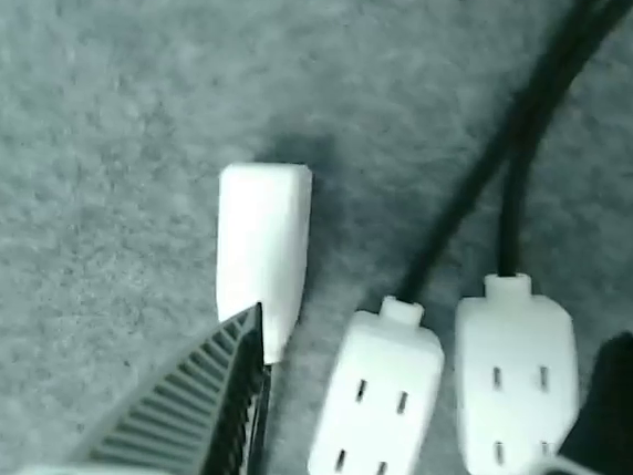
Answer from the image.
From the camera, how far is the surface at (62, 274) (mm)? 170 millimetres.
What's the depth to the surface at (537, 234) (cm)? 14.8 centimetres.
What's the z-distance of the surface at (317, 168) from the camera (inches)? 6.0 inches.
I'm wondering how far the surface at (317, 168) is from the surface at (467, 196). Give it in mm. 46 millimetres.
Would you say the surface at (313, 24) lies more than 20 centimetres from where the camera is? No.
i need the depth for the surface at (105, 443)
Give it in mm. 81 millimetres.
